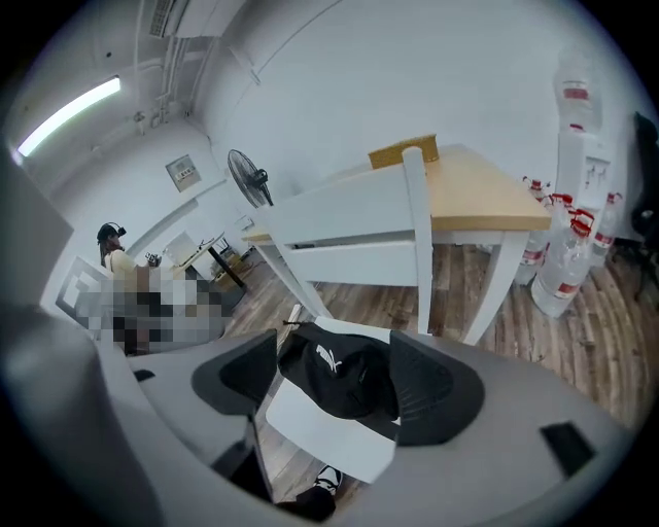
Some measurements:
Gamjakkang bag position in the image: Not found
bag position in the image: (347, 375)
point (284, 126) range from camera: 138.4 cm
camera-to-point (426, 199) distance: 19.5 cm
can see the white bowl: No
